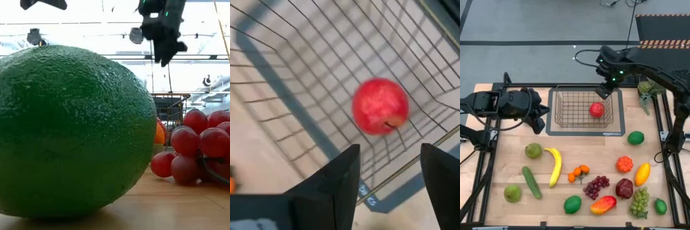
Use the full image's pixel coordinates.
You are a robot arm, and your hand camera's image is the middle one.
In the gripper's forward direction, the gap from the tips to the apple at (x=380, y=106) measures 16 cm.
